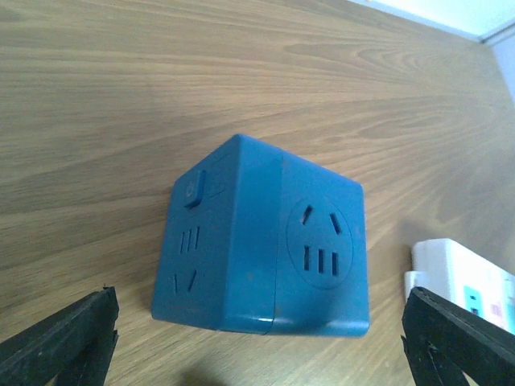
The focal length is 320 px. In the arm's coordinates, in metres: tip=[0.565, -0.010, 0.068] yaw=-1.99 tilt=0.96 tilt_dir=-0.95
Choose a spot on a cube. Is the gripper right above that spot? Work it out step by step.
Cube: pixel (265, 257)
Going straight down, the gripper lands at: (258, 309)
Gap right in the image ≈ -0.008 m (measured parallel to the ground, though from here the point appears right of the landing spot)
Gap up in the image ≈ 0.013 m
Image right, in the arm's axes = (cos(yaw), sin(yaw)) = (cos(-1.99), sin(-1.99)) = (-0.407, -0.913)
Image up, in the arm's axes = (-sin(yaw), cos(yaw)) = (0.913, -0.407)
Move = gap right × image right + gap up × image up = -0.008 × (-0.407, -0.913) + 0.013 × (0.913, -0.407) = (0.015, 0.002) m
New position = tip + move = (0.565, -0.010) + (0.015, 0.002) = (0.580, -0.008) m
Distance to move = √(0.015² + 0.002²) = 0.015 m
Lined up (within 0.02 m)? 0.015 < 0.02, so yes
